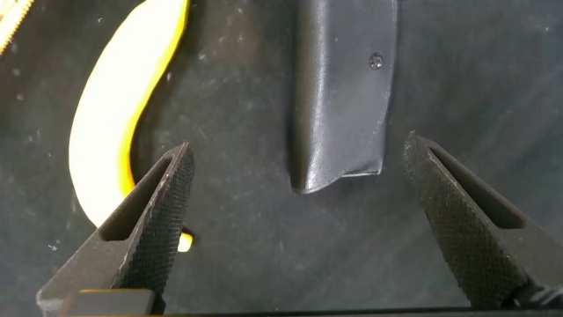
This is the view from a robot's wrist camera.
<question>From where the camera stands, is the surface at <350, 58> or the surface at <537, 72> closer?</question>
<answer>the surface at <350, 58></answer>
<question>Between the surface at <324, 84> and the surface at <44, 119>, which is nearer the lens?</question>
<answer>the surface at <324, 84></answer>
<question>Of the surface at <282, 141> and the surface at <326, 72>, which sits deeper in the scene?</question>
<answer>the surface at <282, 141></answer>
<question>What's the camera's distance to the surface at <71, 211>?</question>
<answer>0.226 meters</answer>
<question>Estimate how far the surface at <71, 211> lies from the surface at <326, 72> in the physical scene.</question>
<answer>0.223 meters</answer>
